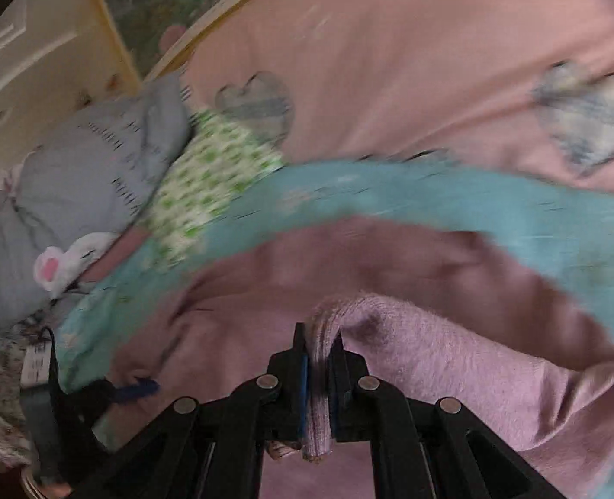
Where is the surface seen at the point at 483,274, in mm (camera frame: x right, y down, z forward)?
(172, 22, 219)

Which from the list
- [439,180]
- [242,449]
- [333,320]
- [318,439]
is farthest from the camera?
[439,180]

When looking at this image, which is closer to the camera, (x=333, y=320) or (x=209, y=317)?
(x=333, y=320)

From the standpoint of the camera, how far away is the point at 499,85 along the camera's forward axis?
0.705 feet

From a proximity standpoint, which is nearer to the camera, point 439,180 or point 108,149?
point 439,180

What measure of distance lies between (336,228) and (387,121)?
0.183 m

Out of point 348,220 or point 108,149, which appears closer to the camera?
point 348,220

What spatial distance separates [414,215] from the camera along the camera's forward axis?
310 millimetres

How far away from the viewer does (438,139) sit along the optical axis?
1.076 ft

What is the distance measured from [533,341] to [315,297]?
0.767 ft

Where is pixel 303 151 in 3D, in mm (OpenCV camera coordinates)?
(-7, -190, 493)

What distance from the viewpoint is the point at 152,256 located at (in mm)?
569

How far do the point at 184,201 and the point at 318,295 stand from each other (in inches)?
15.90

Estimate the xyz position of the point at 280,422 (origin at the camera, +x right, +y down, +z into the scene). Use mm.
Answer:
(-8, 47, 61)

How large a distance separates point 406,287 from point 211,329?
239 millimetres

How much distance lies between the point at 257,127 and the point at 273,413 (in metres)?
0.547

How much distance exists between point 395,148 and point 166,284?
0.491m

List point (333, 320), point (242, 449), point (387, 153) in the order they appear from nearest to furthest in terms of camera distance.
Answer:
point (242, 449), point (333, 320), point (387, 153)

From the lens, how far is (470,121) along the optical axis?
0.277m

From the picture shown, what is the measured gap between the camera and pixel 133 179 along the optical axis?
1.641ft

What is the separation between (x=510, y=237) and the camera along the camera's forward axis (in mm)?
232

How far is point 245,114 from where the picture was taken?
49.6 cm

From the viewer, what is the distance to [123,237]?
1.815ft
